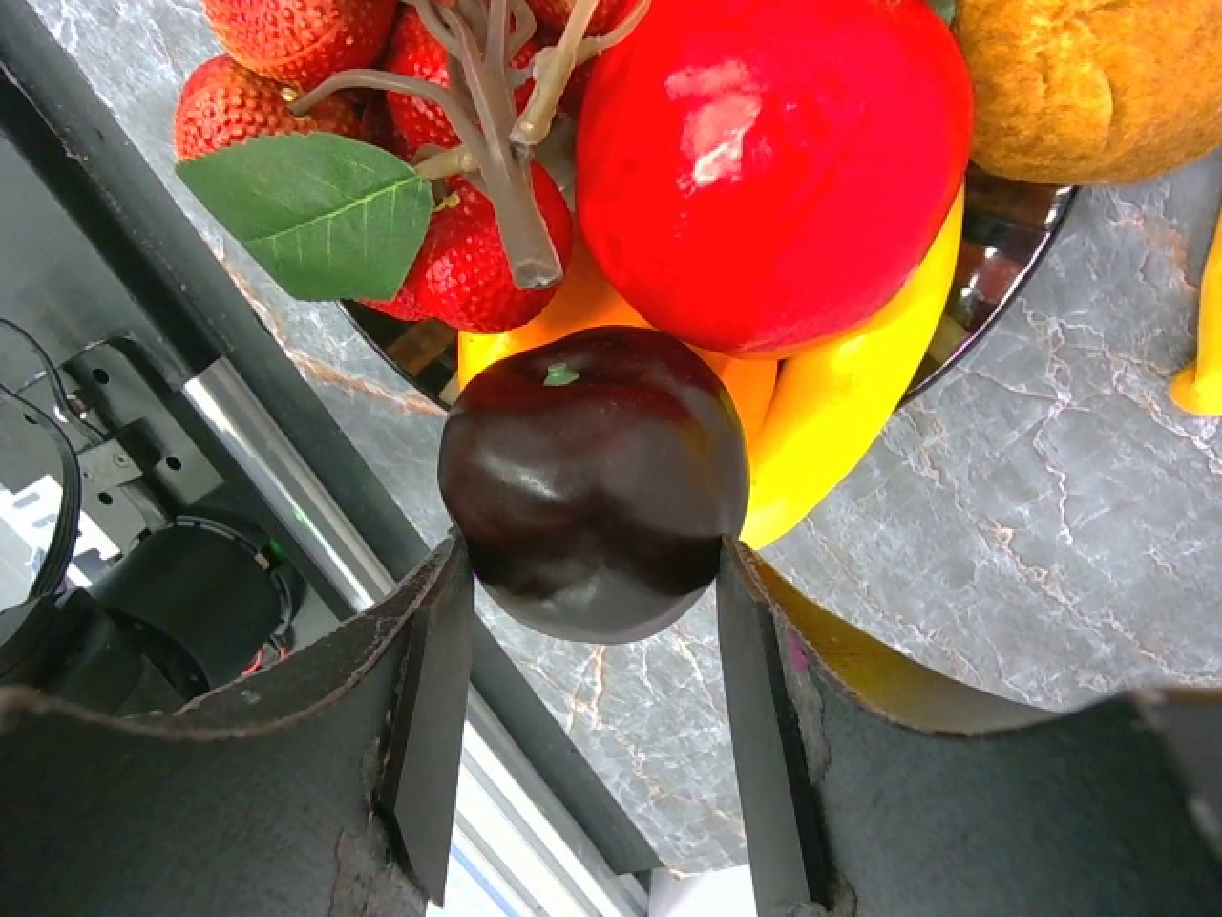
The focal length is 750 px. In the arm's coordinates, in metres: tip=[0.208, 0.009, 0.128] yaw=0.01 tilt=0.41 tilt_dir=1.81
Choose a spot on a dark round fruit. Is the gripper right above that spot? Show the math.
Dark round fruit: pixel (592, 478)
Where the gripper would land: (597, 564)
Error right in the image: about 0.000 m
Error up in the image: about 0.024 m
Image right, in the arm's axes = (cos(yaw), sin(yaw)) = (cos(0.01), sin(0.01)) = (1.000, 0.010)
Image up, in the arm's axes = (-sin(yaw), cos(yaw)) = (-0.010, 1.000)
Move = error right * image right + error up * image up = 0.000 * (1.000, 0.010) + 0.024 * (-0.010, 1.000) = (0.000, 0.024) m
Goal = tip + move = (0.208, 0.009) + (0.000, 0.024) = (0.208, 0.033) m
Length of the move = sqrt(0.000^2 + 0.024^2) = 0.024 m
Lined up (within 0.02 m)? 0.024 >= 0.02, so no
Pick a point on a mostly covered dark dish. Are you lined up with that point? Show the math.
Mostly covered dark dish: pixel (995, 251)
Where the gripper would land: (597, 564)
Error right in the image: about 0.099 m
Error up in the image: about 0.045 m
Image right, in the arm's axes = (cos(yaw), sin(yaw)) = (cos(0.01), sin(0.01)) = (1.000, 0.010)
Image up, in the arm's axes = (-sin(yaw), cos(yaw)) = (-0.010, 1.000)
Move = error right * image right + error up * image up = 0.099 * (1.000, 0.010) + 0.045 * (-0.010, 1.000) = (0.099, 0.046) m
Goal = tip + move = (0.208, 0.009) + (0.099, 0.046) = (0.307, 0.055) m
Length of the move = sqrt(0.099^2 + 0.046^2) = 0.109 m
Lined up (within 0.02 m)? 0.109 >= 0.02, so no
